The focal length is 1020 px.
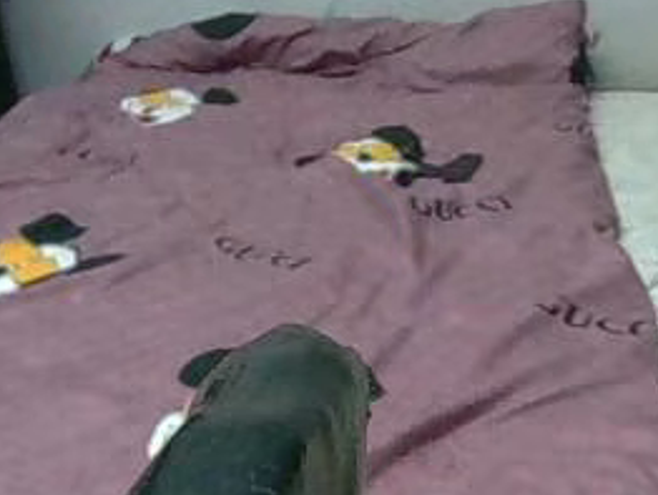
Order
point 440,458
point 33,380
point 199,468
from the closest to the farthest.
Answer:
point 199,468 → point 440,458 → point 33,380

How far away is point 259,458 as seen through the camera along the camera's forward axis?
72 millimetres

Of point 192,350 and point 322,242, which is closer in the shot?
point 192,350

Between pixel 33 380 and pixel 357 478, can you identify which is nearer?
pixel 357 478

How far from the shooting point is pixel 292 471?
0.234ft

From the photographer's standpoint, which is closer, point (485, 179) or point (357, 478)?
point (357, 478)

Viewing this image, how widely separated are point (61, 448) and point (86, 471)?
0.032m

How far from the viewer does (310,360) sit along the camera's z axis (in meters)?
0.091

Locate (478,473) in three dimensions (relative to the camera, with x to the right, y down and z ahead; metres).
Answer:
(0.075, 0.115, 0.509)

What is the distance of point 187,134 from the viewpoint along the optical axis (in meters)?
1.141

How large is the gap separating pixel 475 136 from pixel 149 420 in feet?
1.849

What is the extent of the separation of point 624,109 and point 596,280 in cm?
57.6

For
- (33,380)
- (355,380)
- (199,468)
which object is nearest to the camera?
(199,468)

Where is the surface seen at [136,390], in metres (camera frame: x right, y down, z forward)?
(-0.114, 0.088, 0.647)

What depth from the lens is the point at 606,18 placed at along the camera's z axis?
131.2 cm

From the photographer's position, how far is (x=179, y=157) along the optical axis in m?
1.073

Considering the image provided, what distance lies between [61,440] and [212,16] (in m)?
0.923

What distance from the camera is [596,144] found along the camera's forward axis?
1.043 m

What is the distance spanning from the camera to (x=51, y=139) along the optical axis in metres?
1.153

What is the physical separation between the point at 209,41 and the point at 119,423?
827 millimetres

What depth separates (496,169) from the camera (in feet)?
3.208

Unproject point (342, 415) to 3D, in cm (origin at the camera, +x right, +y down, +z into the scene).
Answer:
(0.1, 1.5, 8.9)

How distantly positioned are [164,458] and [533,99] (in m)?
1.124
